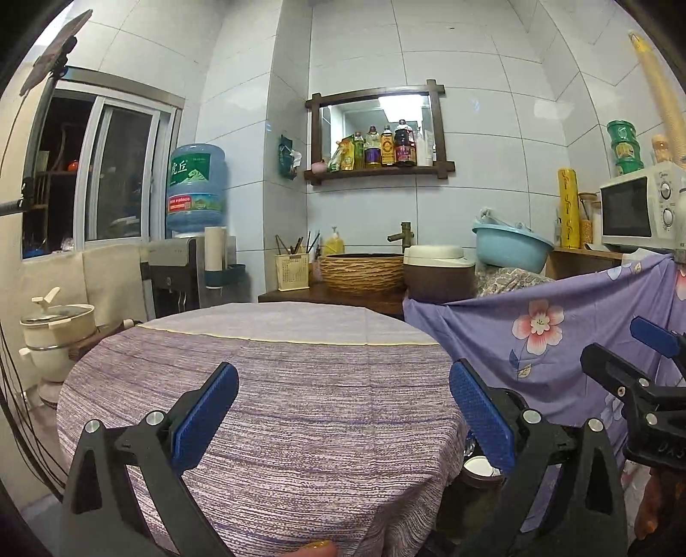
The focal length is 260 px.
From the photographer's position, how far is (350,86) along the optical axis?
3.905 ft

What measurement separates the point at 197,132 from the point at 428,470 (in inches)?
64.00

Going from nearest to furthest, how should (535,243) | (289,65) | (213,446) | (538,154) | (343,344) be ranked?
(213,446)
(343,344)
(535,243)
(538,154)
(289,65)

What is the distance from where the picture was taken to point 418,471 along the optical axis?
19.9 centimetres

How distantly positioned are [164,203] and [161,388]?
1.07 m

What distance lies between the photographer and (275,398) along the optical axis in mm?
328

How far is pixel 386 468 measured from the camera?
0.676 feet

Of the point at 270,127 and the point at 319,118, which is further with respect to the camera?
the point at 319,118

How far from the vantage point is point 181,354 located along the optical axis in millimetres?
434

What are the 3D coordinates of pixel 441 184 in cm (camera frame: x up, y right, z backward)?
(50.8, 47.8, -115.5)

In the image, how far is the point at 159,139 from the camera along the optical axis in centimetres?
92.1

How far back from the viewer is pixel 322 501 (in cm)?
16.7

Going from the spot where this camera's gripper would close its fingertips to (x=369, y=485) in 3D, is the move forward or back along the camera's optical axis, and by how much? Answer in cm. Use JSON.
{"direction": "forward", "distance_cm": 5.5}

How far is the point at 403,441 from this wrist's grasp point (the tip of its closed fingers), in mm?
183

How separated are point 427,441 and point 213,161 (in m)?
1.17

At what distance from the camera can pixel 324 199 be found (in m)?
1.36

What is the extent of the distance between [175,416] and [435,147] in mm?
1365

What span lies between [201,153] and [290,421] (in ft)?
3.47

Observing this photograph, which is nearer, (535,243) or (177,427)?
(177,427)

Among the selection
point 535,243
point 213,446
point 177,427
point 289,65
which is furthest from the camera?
point 289,65

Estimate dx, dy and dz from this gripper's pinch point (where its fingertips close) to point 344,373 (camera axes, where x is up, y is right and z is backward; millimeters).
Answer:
(-102, 2, -276)

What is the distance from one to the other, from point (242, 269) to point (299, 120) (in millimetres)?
885

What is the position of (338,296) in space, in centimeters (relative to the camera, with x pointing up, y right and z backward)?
(-3.1, -2.2, -97.6)

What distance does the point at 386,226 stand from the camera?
1280mm

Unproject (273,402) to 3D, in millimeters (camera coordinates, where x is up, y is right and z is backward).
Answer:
(-152, -94, -320)

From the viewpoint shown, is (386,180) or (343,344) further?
(386,180)

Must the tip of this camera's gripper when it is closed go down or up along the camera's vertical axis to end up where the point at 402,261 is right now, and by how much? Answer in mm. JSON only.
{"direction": "up", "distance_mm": 130}
